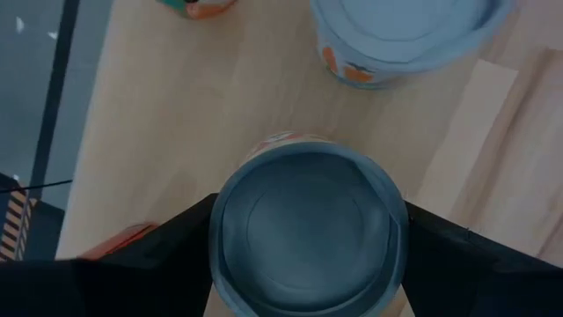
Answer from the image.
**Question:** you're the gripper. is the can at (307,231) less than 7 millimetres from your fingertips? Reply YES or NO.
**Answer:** NO

